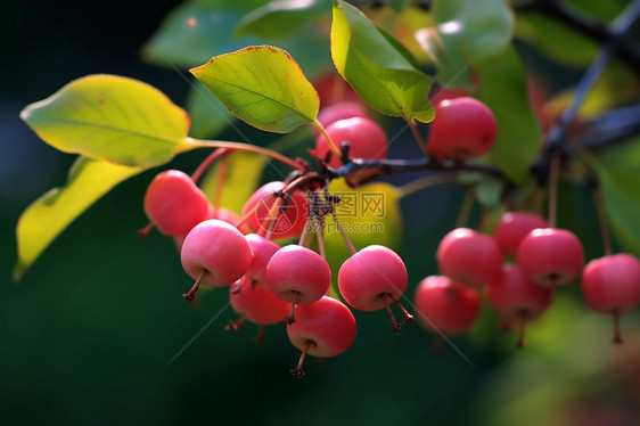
Depth check: which is nearer the camera, the red fruit at (374, 280) or the green leaf at (112, 121)?
red fruit
Find the depth of the pink round fruit at (215, 253). In millimetres, please.
216
Camera distance of the crabapple fruit at (517, 297)? In millimetres, please.
277
